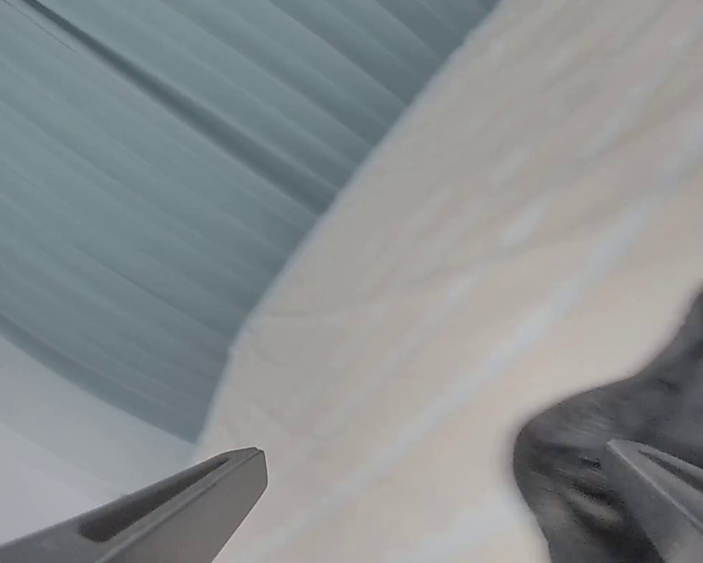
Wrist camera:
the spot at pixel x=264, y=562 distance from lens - 31.3 centimeters
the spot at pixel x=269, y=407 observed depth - 53.8 centimeters
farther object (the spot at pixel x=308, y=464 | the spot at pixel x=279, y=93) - the spot at pixel x=279, y=93
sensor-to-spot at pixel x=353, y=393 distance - 33.0 centimeters
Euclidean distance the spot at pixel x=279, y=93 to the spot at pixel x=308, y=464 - 114.5 centimeters
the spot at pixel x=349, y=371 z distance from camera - 36.3 centimeters
